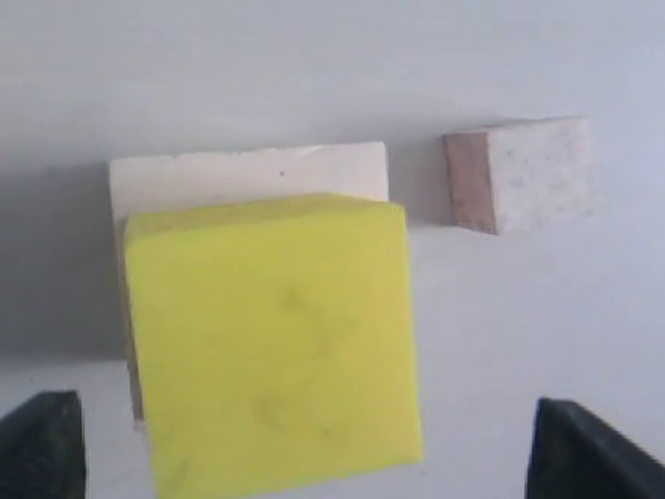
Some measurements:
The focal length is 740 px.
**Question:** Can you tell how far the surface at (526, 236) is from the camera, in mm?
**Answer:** approx. 322 millimeters

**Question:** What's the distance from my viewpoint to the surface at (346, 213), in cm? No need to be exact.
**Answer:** approx. 16 centimeters

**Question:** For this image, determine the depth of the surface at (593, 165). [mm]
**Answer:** approx. 325 millimeters

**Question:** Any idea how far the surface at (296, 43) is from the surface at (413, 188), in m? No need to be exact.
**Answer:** approx. 0.07 meters

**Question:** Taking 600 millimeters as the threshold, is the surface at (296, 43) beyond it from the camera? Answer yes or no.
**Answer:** no

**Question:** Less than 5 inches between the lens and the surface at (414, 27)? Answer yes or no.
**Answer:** no

